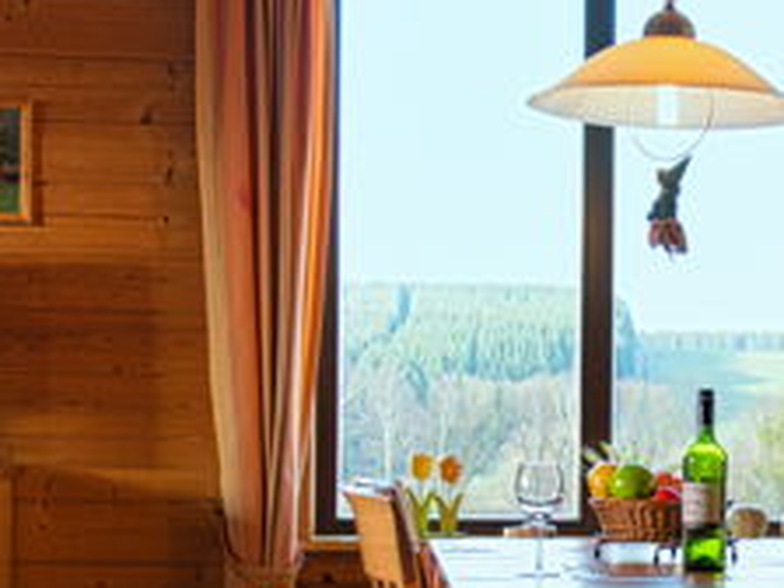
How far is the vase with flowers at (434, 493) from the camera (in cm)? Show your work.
Edge pixels: (433, 454), (433, 534)
True size ~ 17.5 cm
Size in pixels = 534 - 454 = 80 px
Focal length ~ 2120 px
Depth = focal length * true size / size in pixels = 2120 * 17.5 / 80 = 463.8 cm
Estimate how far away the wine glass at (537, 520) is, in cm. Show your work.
Edge pixels: (540, 460), (540, 576)
True size ~ 19.6 cm
Size in pixels = 576 - 460 = 116 px
Depth = focal length * true size / size in pixels = 2120 * 19.6 / 116 = 358.2 cm
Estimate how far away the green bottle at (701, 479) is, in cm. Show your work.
Edge pixels: (704, 388), (703, 573)
True size ~ 29.0 cm
Size in pixels = sqrt((704 - 703)**2 + (573 - 388)**2) = 185 px
Depth = focal length * true size / size in pixels = 2120 * 29.0 / 185 = 332.3 cm
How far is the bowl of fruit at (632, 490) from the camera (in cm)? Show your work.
Edge pixels: (606, 446), (606, 543)
True size ~ 17.9 cm
Size in pixels = 543 - 446 = 97 px
Depth = focal length * true size / size in pixels = 2120 * 17.9 / 97 = 391.2 cm
